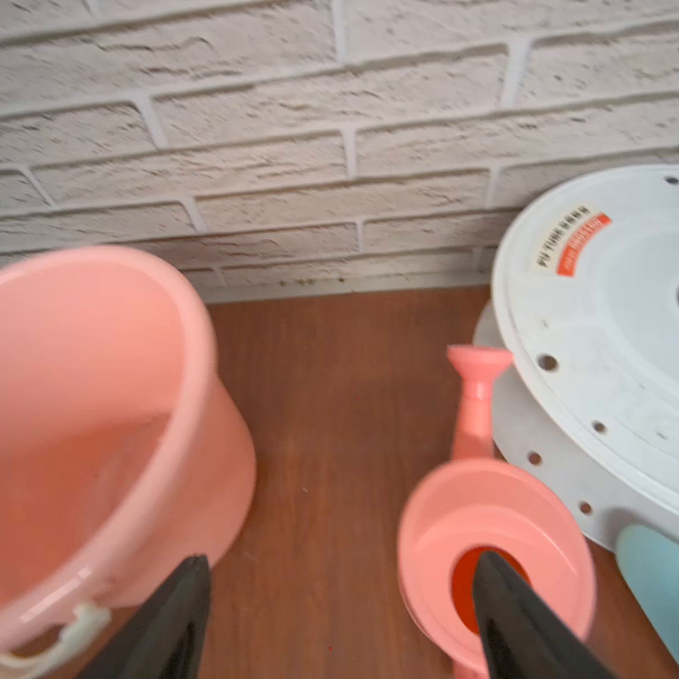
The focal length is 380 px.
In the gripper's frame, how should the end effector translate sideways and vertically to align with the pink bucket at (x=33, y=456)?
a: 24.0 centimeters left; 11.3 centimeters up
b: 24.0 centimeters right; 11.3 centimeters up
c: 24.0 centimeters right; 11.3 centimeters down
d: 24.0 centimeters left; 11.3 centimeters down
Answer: d
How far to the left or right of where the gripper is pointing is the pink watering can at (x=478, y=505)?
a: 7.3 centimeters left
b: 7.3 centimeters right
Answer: b
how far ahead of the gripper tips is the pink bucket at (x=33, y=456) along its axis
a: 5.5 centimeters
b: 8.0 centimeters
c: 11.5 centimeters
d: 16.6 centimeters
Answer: d
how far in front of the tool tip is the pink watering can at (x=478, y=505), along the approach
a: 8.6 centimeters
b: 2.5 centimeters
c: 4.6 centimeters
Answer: a
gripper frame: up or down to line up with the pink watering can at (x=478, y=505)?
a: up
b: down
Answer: b
